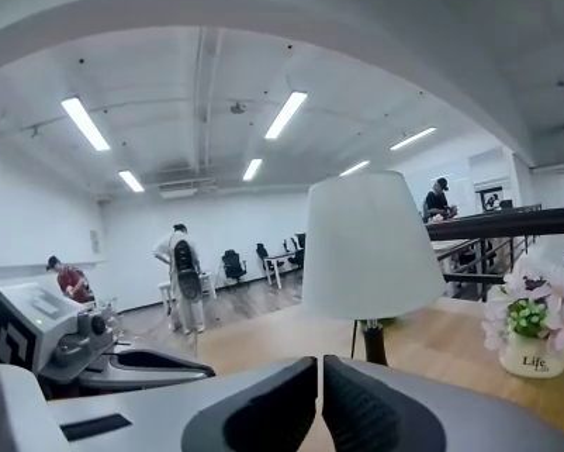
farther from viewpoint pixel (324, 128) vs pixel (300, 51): pixel (324, 128)
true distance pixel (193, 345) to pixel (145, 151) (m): 4.1
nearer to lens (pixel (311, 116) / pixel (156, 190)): pixel (311, 116)
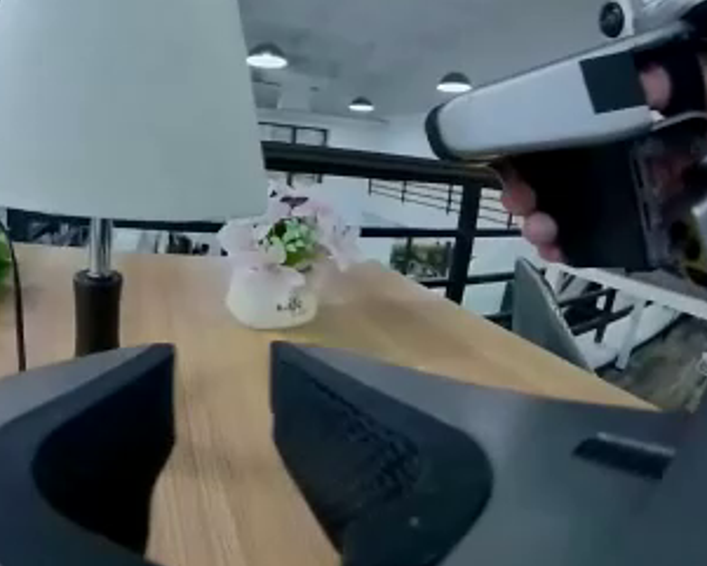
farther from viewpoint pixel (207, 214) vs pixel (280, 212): pixel (280, 212)
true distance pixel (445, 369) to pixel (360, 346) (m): 0.1
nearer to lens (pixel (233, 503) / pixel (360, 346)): pixel (233, 503)
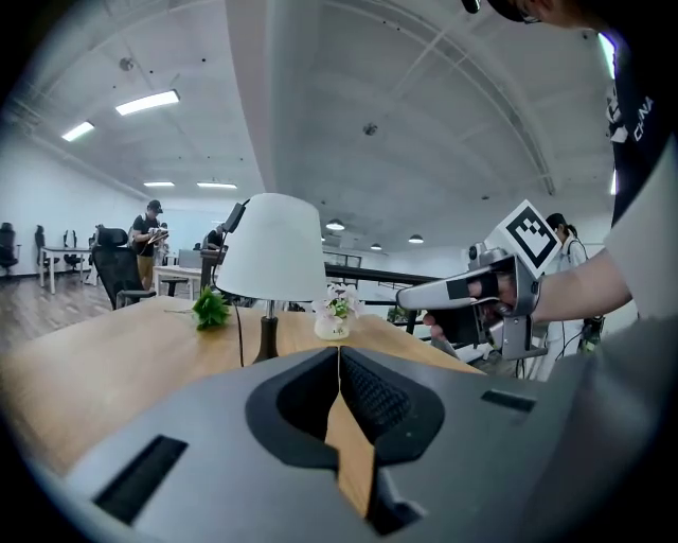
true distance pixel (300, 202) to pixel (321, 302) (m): 0.3
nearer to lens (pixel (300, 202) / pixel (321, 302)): pixel (300, 202)
